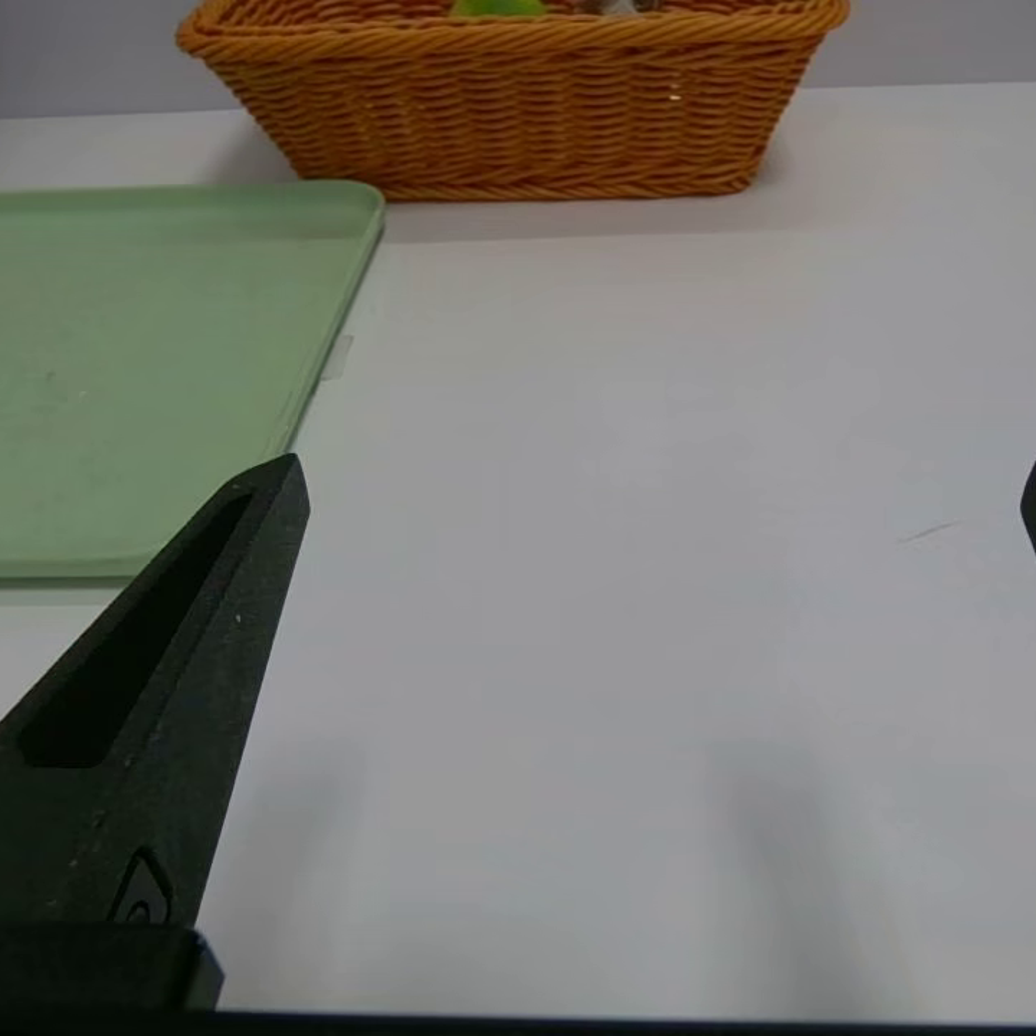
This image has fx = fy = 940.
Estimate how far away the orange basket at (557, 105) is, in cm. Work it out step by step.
Real span ~ 24.3 cm
Edges: (241, 100), (787, 100)
Apparent span = 787 - 241 = 546 px
Distance = focal length * real span / apparent span = 940 * 24.3 / 546 = 41.8 cm
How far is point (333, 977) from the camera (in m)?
0.183
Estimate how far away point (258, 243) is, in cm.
43.0
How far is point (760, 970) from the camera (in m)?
0.181
